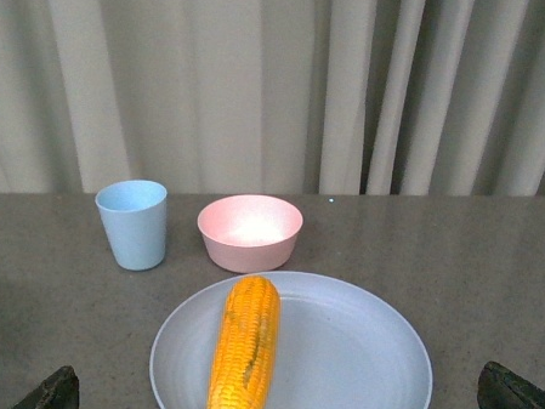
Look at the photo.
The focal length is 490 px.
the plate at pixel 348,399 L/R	right
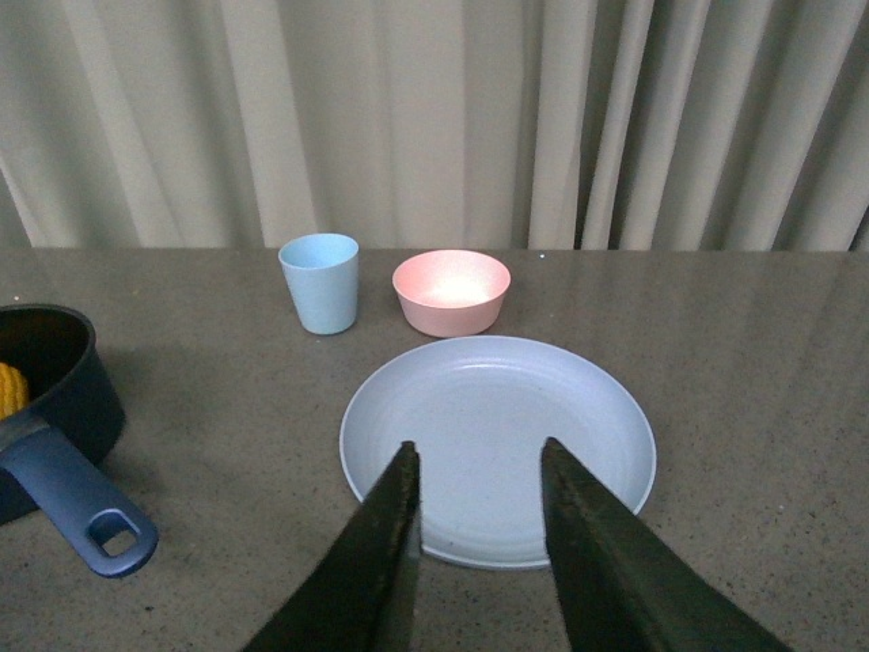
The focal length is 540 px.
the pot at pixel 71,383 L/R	left
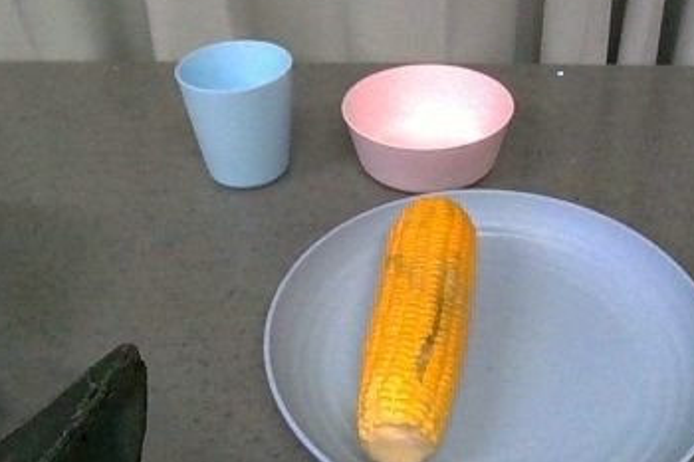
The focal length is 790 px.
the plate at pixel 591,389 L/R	right
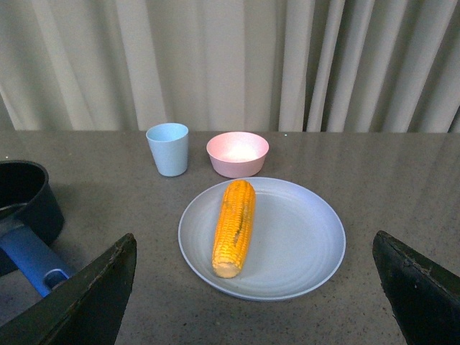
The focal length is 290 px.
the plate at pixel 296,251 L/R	right
